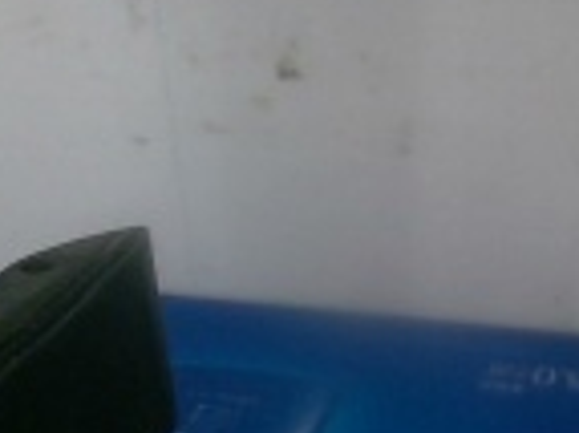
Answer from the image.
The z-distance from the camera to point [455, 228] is 28cm.
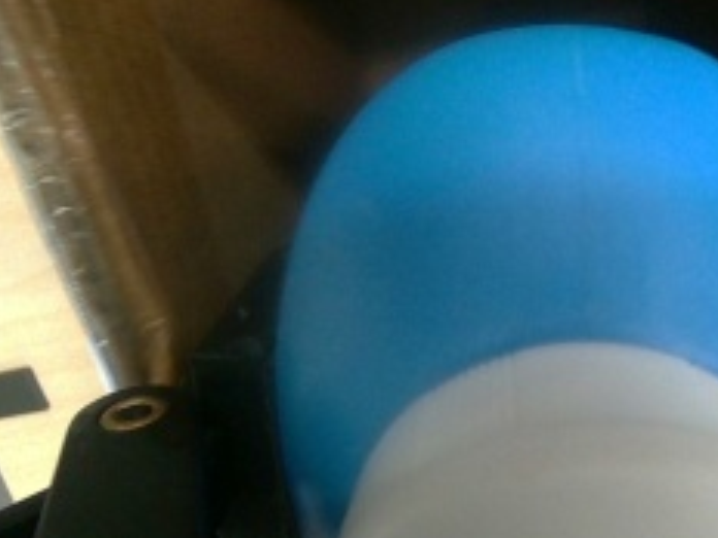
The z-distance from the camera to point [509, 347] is 7cm.
